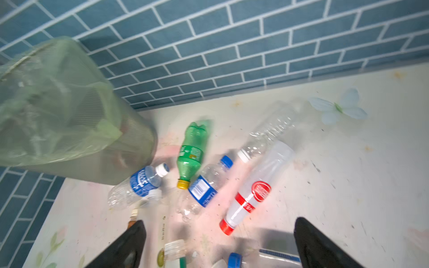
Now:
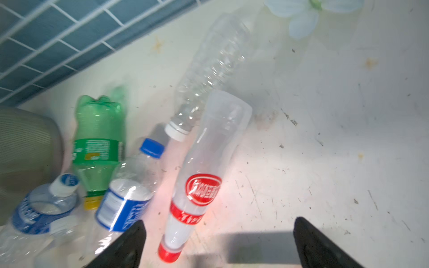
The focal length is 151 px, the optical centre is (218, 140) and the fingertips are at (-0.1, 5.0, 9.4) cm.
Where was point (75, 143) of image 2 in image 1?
[184, 147]
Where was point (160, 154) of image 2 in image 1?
[230, 167]
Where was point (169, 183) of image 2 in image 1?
[229, 187]
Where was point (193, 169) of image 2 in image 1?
[258, 178]
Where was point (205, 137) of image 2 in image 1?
[268, 163]
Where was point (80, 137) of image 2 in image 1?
[188, 144]
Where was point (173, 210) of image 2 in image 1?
[238, 198]
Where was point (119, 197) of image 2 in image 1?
[207, 183]
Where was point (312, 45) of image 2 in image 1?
[334, 129]
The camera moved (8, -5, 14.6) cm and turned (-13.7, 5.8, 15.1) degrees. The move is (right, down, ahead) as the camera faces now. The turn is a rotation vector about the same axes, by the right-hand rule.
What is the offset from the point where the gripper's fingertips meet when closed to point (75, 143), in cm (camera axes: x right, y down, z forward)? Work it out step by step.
Match in image 1: (184, 147)
Lens distortion: small
Without the rotation = (184, 147) rotated by (13.7, -5.8, -15.1) degrees = (165, 122)
Parallax in x = 165 - 75 = 90 px
Pixels from centre = 165 - 218 = -53 px
Depth = (focal length × move right - pixels from centre × move ahead) / parallax = (151 × 8 - (-53) × 14.6) / 90 = (1208 - (-773.8)) / 90 = 1981.8 / 90 = 22.0 cm
Right of the camera = (x - centre x) × depth / focal length = (75 - 218) × 22.0 / 151 = -20.8 cm
Down from the camera = (y - centre y) × depth / focal length = (143 - 140) × 22.0 / 151 = 0.4 cm
Offset = (right, down, depth) - fingertips = (-20.8, 0.4, 22.0) - (-0.1, 5.0, 9.4) = (-20.7, -4.6, 12.6) cm
Between the fingers? no
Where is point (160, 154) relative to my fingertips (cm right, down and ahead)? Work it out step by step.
Match in image 1: (230, 167)
Lens distortion: small
Without the rotation = (230, 167) rotated by (13.7, -5.8, -15.1) degrees = (217, 129)
Parallax in x = 217 - 160 = 57 px
Pixels from centre = 217 - 218 = -1 px
Depth = (focal length × move right - pixels from centre × move ahead) / parallax = (151 × 8 - (-1) × 14.6) / 57 = (1208 - (-14.6)) / 57 = 1222.6 / 57 = 21.4 cm
Right of the camera = (x - centre x) × depth / focal length = (160 - 218) × 21.4 / 151 = -8.2 cm
Down from the camera = (y - centre y) × depth / focal length = (154 - 140) × 21.4 / 151 = 2.0 cm
Offset = (right, down, depth) - fingertips = (-8.2, 2.0, 21.4) - (-0.1, 5.0, 9.4) = (-8.1, -3.0, 12.0) cm
Between the fingers? no
